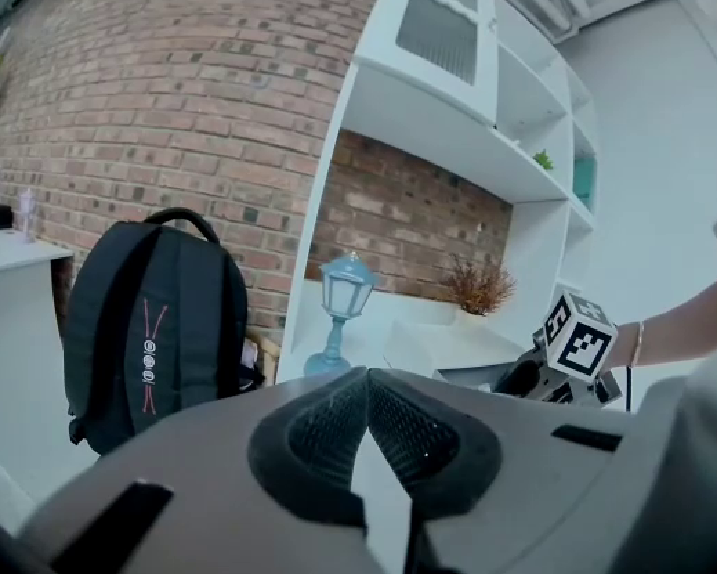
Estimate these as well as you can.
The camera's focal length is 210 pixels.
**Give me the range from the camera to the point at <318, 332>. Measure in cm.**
43.8

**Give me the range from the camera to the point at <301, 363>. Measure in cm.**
32.4

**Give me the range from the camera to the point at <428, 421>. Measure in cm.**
6.8

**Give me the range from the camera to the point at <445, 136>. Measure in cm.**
39.4

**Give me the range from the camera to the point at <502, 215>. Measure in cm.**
75.4

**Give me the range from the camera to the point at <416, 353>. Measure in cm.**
30.6

